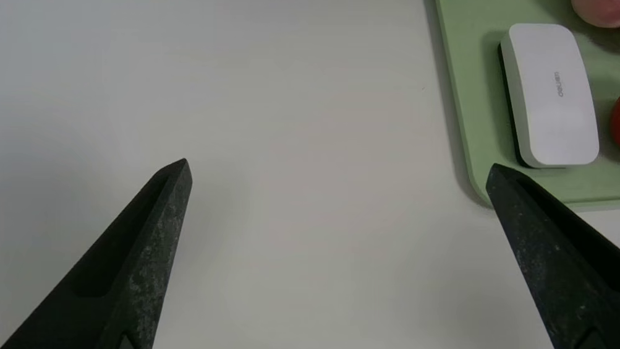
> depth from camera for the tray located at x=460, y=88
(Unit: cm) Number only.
35.4
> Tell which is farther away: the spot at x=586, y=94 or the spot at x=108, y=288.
spot at x=586, y=94
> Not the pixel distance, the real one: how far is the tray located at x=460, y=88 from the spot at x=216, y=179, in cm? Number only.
22.4
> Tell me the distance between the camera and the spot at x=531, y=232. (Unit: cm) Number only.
9.9
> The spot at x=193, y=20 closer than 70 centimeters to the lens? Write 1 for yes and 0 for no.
1
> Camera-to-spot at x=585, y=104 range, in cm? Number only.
32.4
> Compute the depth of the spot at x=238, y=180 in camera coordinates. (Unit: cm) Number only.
31.5
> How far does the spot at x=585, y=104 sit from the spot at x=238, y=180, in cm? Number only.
28.6
